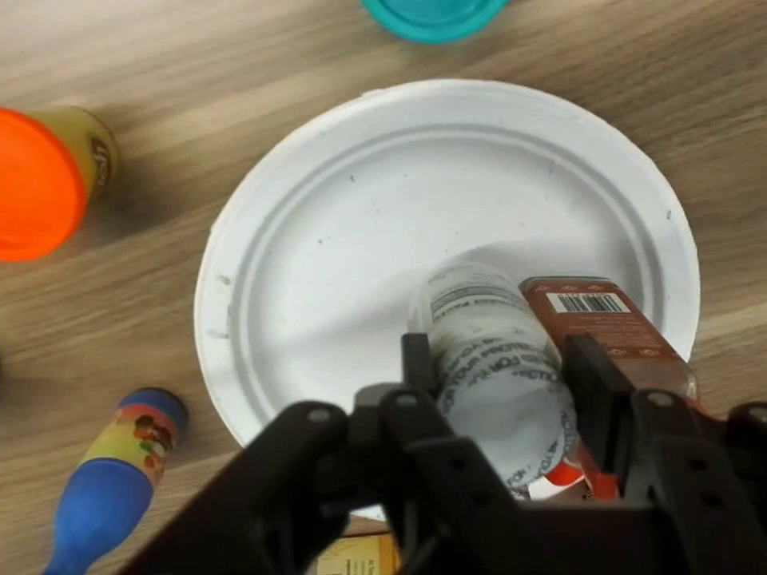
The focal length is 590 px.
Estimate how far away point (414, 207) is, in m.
0.248
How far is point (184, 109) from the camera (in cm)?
23.0
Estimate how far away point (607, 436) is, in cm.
13.6
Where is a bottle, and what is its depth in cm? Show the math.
Position in the image: (118, 473)
Endpoints: (77, 468), (148, 504)
Size in the image = sqrt((148 - 77)^2 + (504 - 468)^2) = 80 px
Actual size ≈ 3.1 cm
Distance from the camera = focal length * actual size / size in the image = 590 * 3.1 / 80 = 22.9 cm
